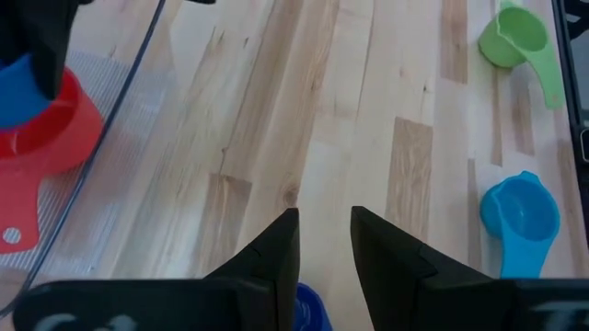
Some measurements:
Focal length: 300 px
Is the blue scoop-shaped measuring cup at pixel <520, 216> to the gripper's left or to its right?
right
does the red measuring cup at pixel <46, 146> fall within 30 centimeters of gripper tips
yes
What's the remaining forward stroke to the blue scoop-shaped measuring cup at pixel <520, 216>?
18.1 centimeters
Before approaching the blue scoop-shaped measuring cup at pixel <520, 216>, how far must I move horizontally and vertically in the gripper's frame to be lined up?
right 22.6 centimeters and down 9.9 centimeters
